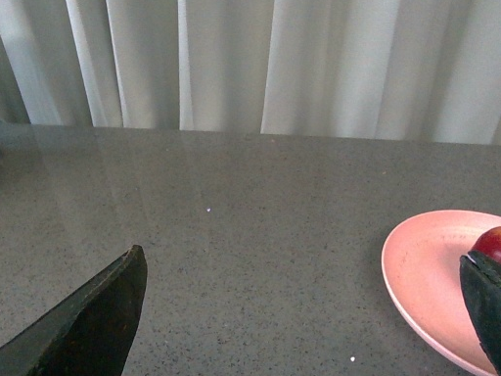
Q: Horizontal alignment with the plate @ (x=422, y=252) requires moving which way, left or right?
A: Right
Q: What is the depth gap between the gripper fingertips and the plate, along the approach direction only in meters?
A: About 0.270 m
